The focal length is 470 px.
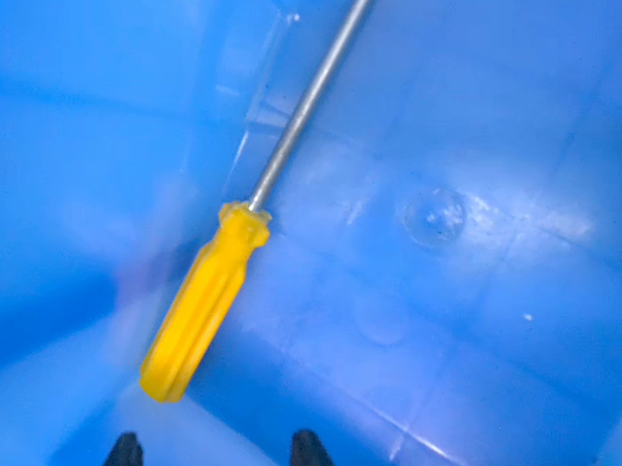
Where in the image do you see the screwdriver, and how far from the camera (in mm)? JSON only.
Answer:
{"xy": [206, 301], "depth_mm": 151}

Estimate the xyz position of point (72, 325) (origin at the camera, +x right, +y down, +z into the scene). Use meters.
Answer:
(-0.056, 0.021, 0.103)

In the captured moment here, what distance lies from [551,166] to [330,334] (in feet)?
0.253

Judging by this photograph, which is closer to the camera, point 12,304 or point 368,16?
point 12,304

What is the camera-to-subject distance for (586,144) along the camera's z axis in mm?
144

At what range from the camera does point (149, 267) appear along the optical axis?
13.0 centimetres

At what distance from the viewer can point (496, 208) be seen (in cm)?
15.0

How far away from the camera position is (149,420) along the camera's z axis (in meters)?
0.154

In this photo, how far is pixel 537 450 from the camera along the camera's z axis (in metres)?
0.158

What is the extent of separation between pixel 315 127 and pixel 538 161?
6.1cm

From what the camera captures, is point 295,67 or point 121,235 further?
point 295,67

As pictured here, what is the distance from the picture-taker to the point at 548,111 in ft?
0.474

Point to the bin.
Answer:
[47,72]

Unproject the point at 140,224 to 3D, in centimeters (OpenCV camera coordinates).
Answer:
(-4.3, -0.2, 11.3)

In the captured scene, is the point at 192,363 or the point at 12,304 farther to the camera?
the point at 192,363

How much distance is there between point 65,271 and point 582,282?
13.5cm

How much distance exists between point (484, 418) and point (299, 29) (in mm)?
123

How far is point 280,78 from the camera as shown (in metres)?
0.152

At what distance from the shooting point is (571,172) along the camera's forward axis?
0.146m
